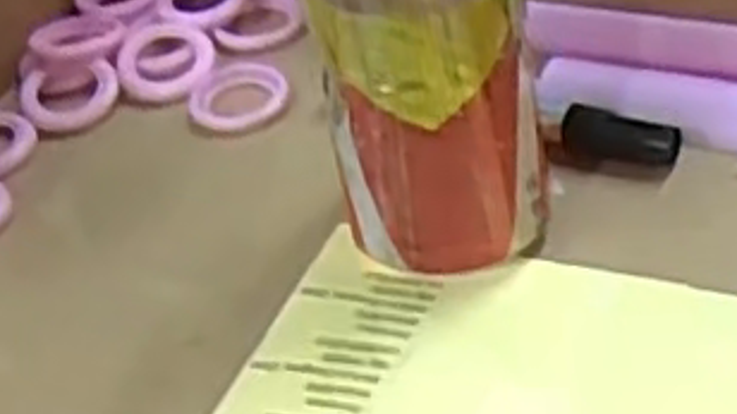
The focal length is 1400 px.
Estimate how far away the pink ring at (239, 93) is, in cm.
52.6
